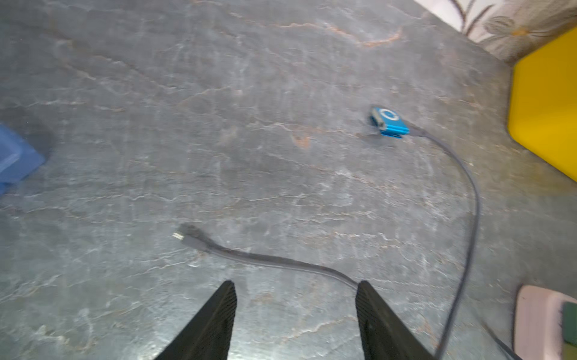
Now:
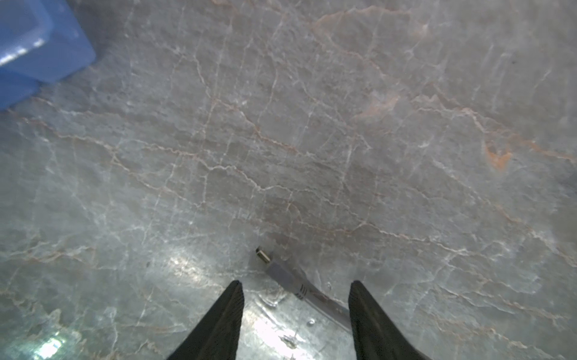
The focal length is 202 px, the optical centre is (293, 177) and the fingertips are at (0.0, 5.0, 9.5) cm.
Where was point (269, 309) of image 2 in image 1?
[194, 270]
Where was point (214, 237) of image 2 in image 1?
[146, 238]
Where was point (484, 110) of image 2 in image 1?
[286, 120]
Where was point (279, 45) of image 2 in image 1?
[160, 122]
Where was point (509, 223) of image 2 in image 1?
[322, 172]
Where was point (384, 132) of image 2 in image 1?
[235, 147]
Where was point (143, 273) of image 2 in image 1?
[102, 278]
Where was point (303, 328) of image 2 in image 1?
[220, 274]
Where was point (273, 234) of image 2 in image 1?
[184, 224]
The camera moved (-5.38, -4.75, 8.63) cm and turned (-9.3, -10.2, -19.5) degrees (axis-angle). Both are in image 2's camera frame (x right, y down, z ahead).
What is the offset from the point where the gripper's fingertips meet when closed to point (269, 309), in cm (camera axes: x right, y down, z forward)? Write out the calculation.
Same point in image 1: (194, 270)
Lens distortion: small
Corrected for the turn = (194, 270) rotated by (9.3, 10.2, 19.5) degrees = (221, 200)
Parallax in y = 200 - 309 = -109 px
Pixels from centre = 200 - 177 = 23 px
Depth = (focal length * move down - pixels from centre * move ahead) / parallax = (202 * (-4.75) - 23 * 8.63) / (-109) = (-959.5 - 198.49) / (-109) = -1157.99 / (-109) = 10.6 cm
Right of the camera ≈ -1.3 cm
Down from the camera ≈ 6.5 cm
Offset = (right, down, depth) - fingertips = (-1.3, 6.5, 10.6) - (0.0, 5.0, 9.5) = (-1.3, 1.5, 1.1) cm
Between the fingers? maybe
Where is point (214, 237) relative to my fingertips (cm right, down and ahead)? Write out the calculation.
Same point in image 1: (146, 238)
Lens distortion: small
Corrected for the turn = (146, 238) rotated by (9.3, 10.2, 19.5) degrees = (191, 160)
Parallax in y = 160 - 237 = -77 px
Pixels from centre = 160 - 177 = -17 px
Depth = (focal length * move down - pixels from centre * move ahead) / parallax = (202 * (-4.75) - (-17) * 8.63) / (-77) = (-959.5 - (-146.71)) / (-77) = -812.79 / (-77) = 10.6 cm
Right of the camera ≈ -4.1 cm
Down from the camera ≈ 2.9 cm
Offset = (right, down, depth) - fingertips = (-4.1, 2.9, 10.6) - (0.0, 5.0, 9.5) = (-4.1, -2.1, 1.1) cm
Between the fingers? no
